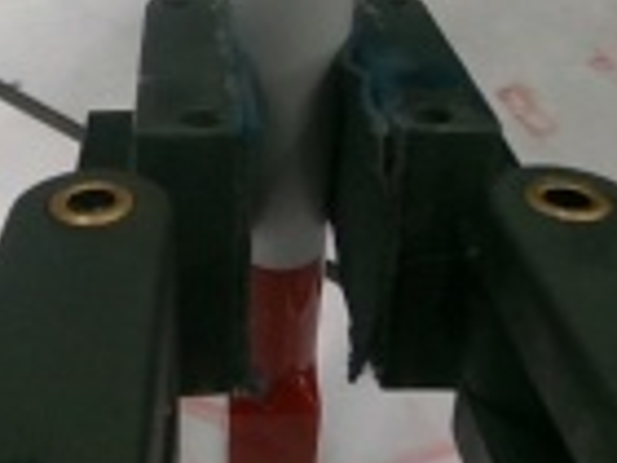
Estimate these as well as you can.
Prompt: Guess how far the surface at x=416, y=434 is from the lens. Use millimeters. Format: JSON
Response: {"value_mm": 147}

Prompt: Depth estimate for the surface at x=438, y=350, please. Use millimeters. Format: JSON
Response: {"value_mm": 75}

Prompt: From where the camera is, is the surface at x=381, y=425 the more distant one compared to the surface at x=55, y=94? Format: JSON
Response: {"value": false}

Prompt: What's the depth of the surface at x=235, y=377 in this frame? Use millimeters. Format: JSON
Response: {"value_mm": 83}

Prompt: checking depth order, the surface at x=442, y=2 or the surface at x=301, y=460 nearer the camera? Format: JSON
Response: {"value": "surface at x=301, y=460"}

